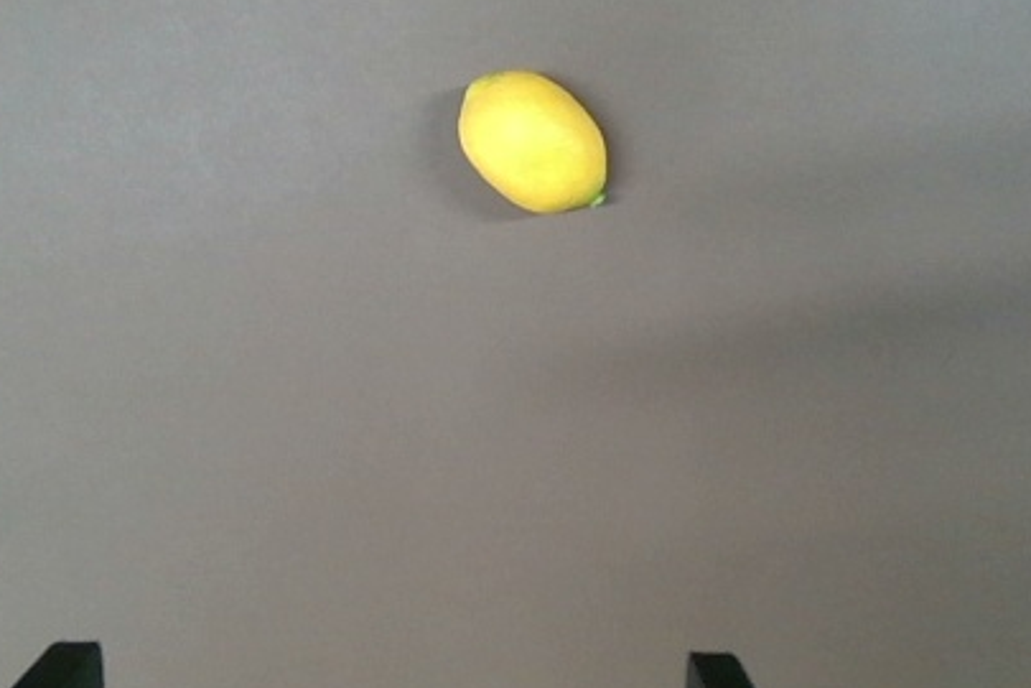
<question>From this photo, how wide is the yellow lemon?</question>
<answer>77 millimetres.</answer>
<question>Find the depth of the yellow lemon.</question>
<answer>502 millimetres.</answer>
